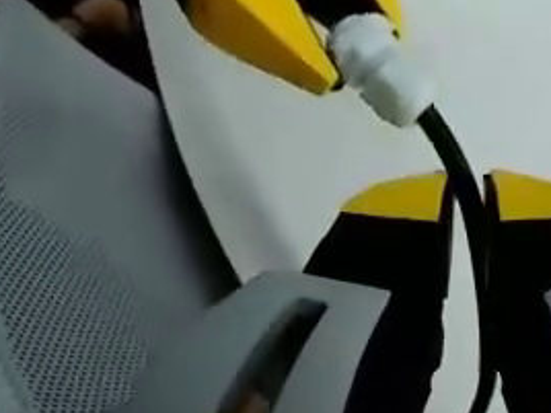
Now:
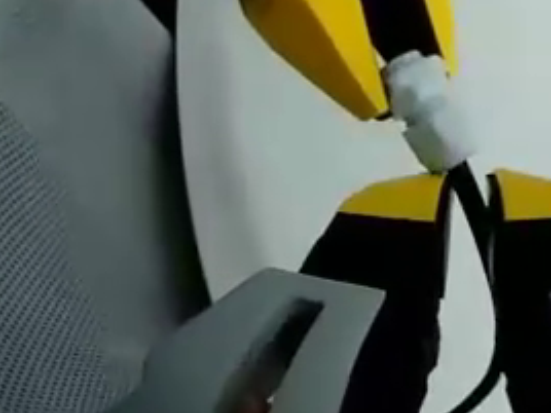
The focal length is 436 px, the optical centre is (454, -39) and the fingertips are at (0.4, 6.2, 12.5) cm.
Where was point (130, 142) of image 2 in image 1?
[148, 204]
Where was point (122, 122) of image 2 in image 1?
[134, 187]
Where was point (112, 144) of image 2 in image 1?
[131, 212]
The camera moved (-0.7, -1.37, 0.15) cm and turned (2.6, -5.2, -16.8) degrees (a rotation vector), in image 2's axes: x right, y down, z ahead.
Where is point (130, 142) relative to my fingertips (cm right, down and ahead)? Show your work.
In image 1: (148, 204)
Lens distortion: too large to triangulate
Depth by eye ≈ 22.1 cm
Right of the camera ≈ -22.5 cm
Down from the camera ≈ 12.6 cm
From the fingertips = (right, down, depth) - fingertips = (-22.5, 12.6, 22.1) - (0.4, 6.2, 12.5) = (-22.9, 6.4, 9.6) cm
Is that point where the fingertips would close? no
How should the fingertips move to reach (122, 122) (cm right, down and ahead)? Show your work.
In image 1: (134, 187)
Lens distortion: too large to triangulate
Depth by eye ≈ 22.2 cm
Right of the camera ≈ -23.1 cm
Down from the camera ≈ 11.2 cm
From the fingertips = (right, down, depth) - fingertips = (-23.1, 11.2, 22.2) - (0.4, 6.2, 12.5) = (-23.5, 5.0, 9.7) cm
Is that point where the fingertips would close? no
